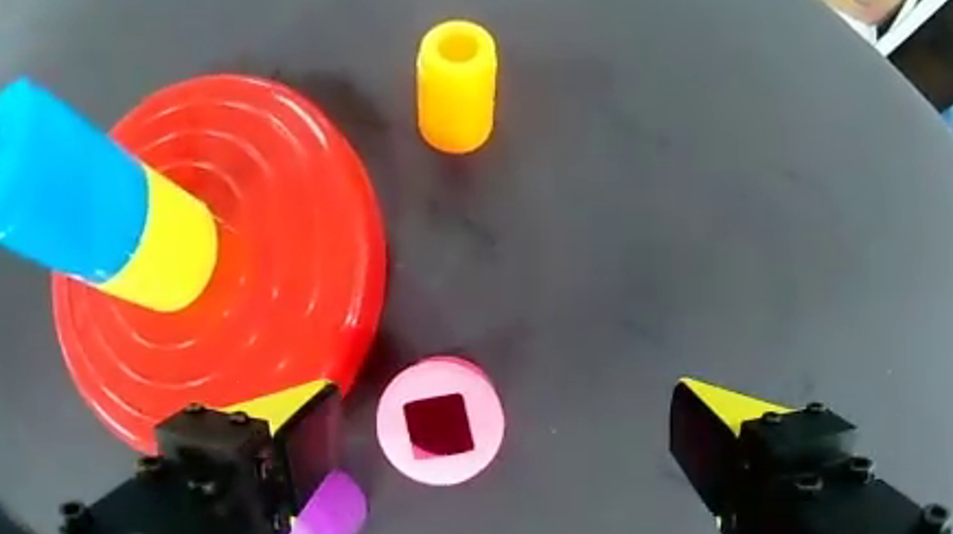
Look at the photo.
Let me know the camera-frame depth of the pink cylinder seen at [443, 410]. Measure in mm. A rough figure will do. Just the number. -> 116
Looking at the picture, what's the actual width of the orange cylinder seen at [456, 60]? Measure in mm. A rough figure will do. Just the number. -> 28
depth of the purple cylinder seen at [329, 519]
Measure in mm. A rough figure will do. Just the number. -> 114
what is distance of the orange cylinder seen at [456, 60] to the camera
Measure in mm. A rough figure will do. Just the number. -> 159
